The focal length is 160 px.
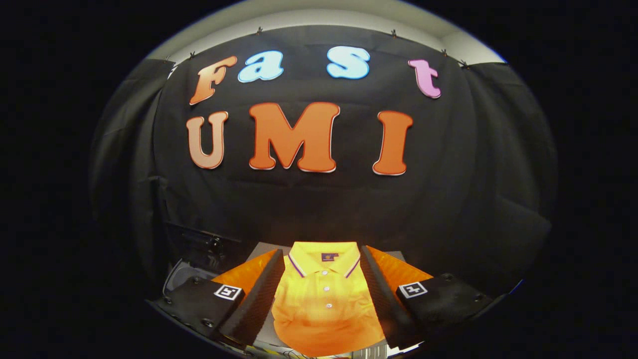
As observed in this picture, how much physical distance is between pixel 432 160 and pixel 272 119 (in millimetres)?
776

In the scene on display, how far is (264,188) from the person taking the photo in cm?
70.2

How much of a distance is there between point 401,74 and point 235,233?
129.7cm

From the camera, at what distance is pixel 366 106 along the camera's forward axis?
0.61 metres

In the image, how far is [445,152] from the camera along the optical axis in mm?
650

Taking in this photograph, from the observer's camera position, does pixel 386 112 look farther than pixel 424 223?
No

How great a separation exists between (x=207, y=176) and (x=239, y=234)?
0.39 m

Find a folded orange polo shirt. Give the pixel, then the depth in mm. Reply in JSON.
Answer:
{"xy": [324, 304], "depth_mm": 200}

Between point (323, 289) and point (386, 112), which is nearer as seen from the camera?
point (323, 289)

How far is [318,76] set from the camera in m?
0.58

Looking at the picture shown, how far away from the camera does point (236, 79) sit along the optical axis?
571mm

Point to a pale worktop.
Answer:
[266,249]

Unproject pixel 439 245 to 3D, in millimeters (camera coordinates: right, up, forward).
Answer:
(739, -429, 778)

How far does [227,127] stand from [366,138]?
0.64 metres

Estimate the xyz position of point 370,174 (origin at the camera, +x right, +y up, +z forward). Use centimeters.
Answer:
(20.3, 5.6, 68.2)

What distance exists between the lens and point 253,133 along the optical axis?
0.64m

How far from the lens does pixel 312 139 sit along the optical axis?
0.65 metres

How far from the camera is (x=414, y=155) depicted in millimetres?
659

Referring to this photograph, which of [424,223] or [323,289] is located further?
[424,223]
